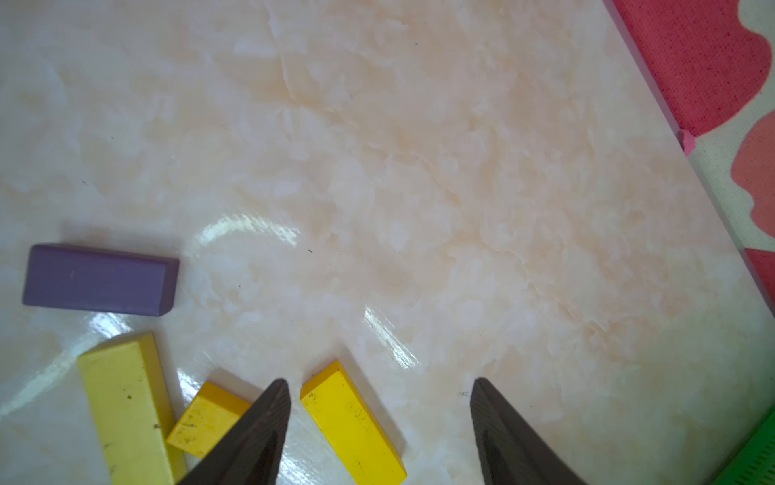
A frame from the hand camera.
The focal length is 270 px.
The gripper should point straight at the long yellow block at x=352, y=423. How far must it move in each in-plane direction (inches)? Left: 0.8 inches / down: 3.6 inches.
